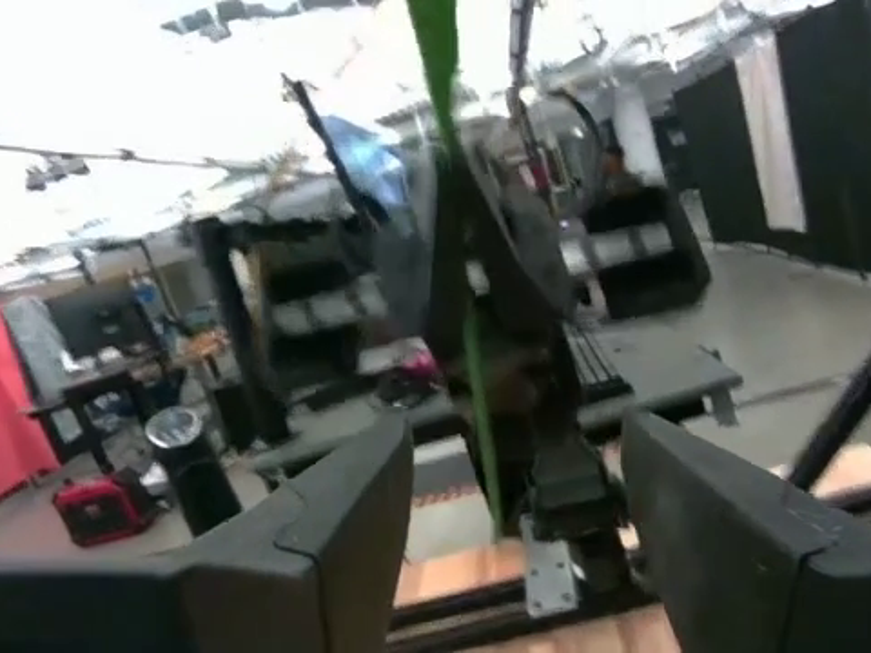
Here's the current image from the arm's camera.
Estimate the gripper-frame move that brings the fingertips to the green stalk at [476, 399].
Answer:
0.6cm left, then 7.3cm down, then 16.0cm forward
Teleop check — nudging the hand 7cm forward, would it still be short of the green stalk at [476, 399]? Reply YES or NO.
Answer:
YES
